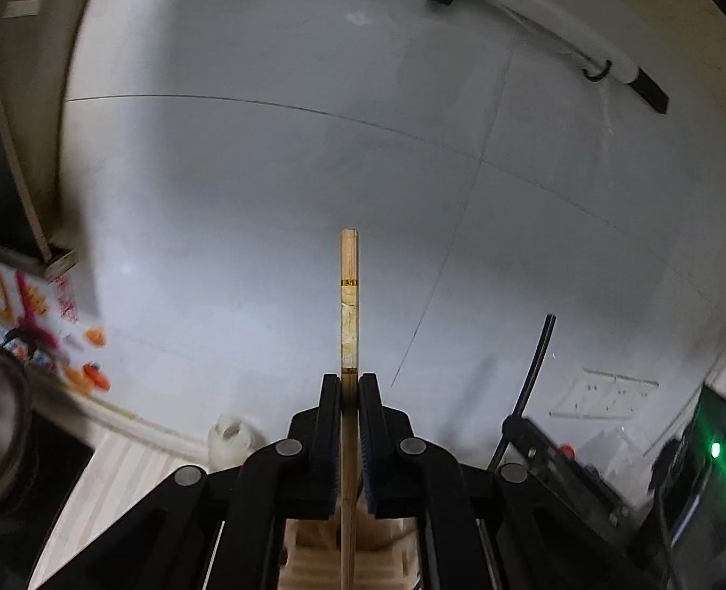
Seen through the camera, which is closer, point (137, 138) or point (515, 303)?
point (137, 138)

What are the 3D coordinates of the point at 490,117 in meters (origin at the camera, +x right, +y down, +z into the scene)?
(0.108, -0.148, 0.231)

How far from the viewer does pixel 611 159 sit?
239mm

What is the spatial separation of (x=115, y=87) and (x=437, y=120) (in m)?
0.30

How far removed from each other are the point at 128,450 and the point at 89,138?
468 mm

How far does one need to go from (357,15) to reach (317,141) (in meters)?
0.12

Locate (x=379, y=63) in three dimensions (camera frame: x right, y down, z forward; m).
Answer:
(0.015, -0.183, 0.211)

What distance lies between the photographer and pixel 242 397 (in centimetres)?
37.6

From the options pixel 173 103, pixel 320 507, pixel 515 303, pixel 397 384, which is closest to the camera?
pixel 320 507

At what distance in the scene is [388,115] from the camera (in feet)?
0.76

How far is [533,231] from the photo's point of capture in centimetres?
27.9

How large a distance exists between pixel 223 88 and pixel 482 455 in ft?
1.83

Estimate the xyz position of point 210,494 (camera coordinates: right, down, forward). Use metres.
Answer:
(-0.035, 0.046, 0.059)

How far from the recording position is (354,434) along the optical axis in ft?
0.36

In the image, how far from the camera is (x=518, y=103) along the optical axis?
223 mm

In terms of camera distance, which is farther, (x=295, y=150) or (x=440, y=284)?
(x=440, y=284)

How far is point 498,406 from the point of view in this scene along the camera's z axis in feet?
1.27

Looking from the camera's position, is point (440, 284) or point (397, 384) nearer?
point (440, 284)

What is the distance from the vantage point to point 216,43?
0.635 ft

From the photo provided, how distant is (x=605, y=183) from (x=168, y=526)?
38.8cm

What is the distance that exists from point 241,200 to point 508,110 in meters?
0.25

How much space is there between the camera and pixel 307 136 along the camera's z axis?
0.24m

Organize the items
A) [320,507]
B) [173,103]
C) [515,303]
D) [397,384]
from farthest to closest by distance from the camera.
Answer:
[397,384], [515,303], [173,103], [320,507]
